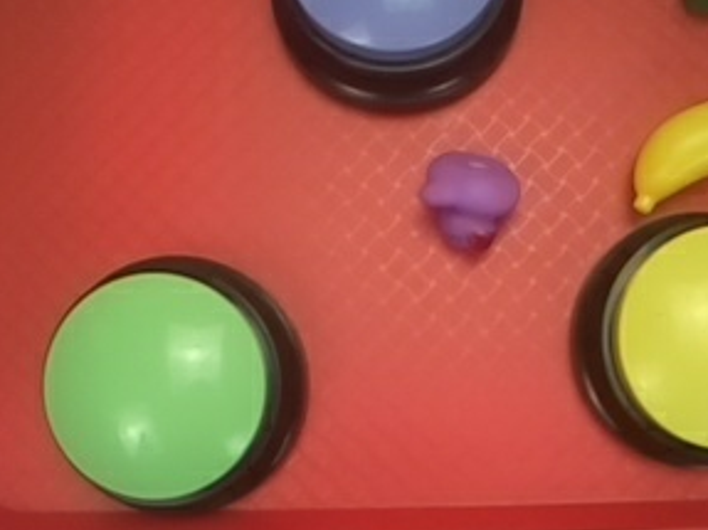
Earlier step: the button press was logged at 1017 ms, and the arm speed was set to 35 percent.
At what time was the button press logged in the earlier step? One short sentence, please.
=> The button press was logged at 1017 ms.
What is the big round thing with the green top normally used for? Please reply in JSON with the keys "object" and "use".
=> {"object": "push button", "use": "being pressed to trigger something, such as a sound or a signal"}
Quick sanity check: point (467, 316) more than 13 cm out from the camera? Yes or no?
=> yes
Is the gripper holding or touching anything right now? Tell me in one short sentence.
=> No gripper is visible in the picture, and nothing appears to be held or touched.
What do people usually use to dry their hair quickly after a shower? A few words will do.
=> A hair dryer
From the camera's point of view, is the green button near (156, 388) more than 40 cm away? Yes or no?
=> no
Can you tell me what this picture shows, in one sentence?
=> A red surface seen from above holds large round buttons in green, blue and yellow with dark bases, along with a small purple object and part of a yellow banana.
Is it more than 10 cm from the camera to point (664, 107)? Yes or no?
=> yes
